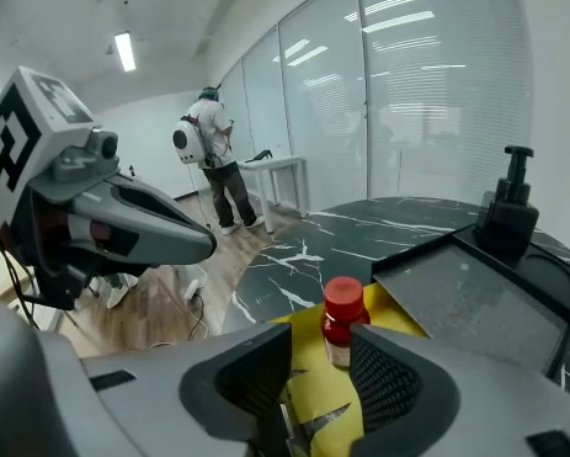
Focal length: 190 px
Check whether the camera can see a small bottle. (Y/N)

Y

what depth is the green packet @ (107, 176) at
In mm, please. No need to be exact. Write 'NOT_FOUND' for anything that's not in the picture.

NOT_FOUND

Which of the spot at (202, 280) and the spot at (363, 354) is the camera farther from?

The spot at (202, 280)

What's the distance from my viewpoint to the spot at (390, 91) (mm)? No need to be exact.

Approx. 987 mm

